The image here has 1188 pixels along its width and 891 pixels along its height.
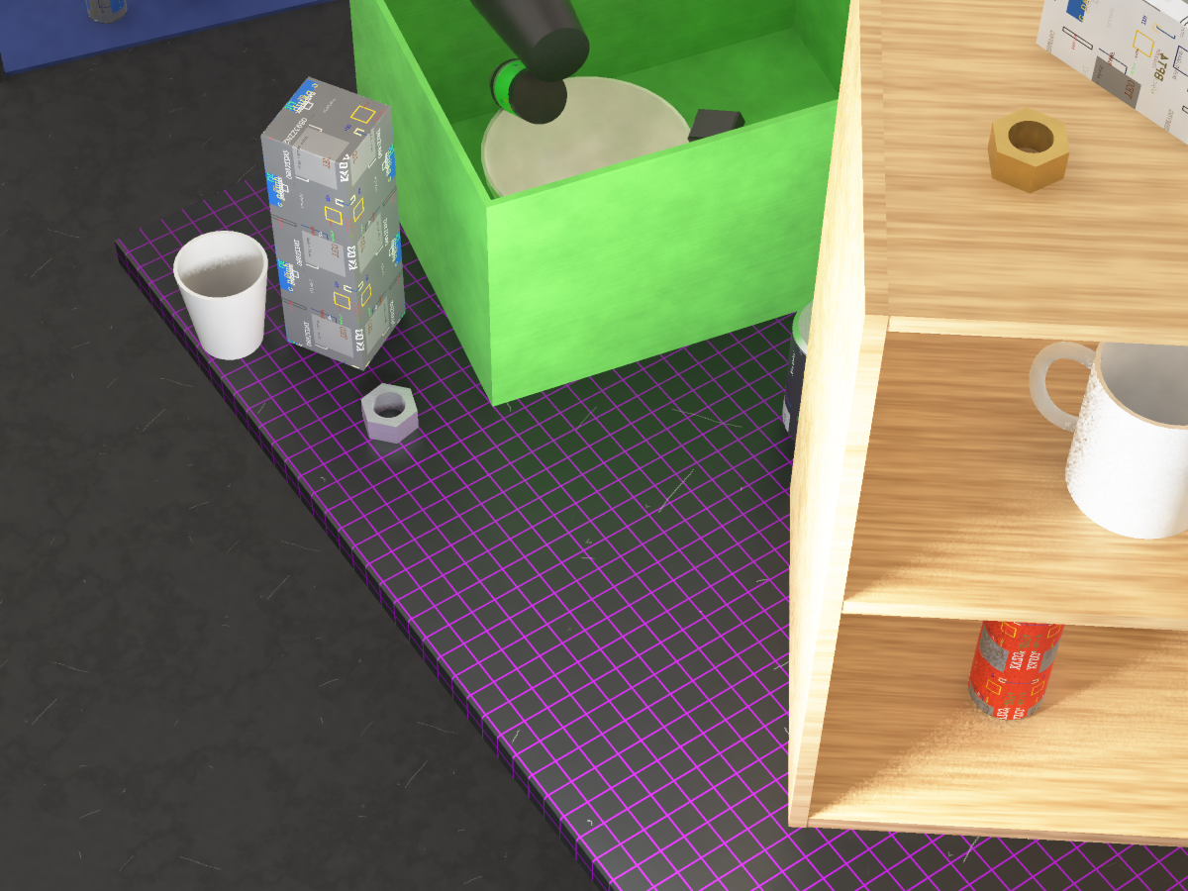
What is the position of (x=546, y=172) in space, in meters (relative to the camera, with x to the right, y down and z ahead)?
(-0.039, -0.224, 2.047)

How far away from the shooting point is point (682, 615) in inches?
70.51

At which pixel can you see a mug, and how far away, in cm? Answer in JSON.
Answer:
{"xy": [1121, 445], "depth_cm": 145.0}

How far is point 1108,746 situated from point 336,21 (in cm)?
201.6

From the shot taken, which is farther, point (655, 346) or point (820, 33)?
point (820, 33)

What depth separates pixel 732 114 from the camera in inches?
77.41

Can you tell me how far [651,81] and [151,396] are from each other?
1.094m

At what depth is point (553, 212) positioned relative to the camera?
1.766m

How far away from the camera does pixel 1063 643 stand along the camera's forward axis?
1.766 metres

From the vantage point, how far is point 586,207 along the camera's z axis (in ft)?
5.826

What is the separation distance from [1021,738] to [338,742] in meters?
1.161

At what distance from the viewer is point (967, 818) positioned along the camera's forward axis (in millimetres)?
1678

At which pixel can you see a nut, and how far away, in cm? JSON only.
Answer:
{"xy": [386, 402], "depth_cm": 189.7}

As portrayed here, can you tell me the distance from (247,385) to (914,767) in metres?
0.593

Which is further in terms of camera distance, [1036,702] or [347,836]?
[347,836]

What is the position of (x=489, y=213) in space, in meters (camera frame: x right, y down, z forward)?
(-0.073, -0.162, 1.740)

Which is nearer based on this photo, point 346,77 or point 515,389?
point 515,389

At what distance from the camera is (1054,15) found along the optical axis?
4.502ft

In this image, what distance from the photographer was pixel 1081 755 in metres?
1.709
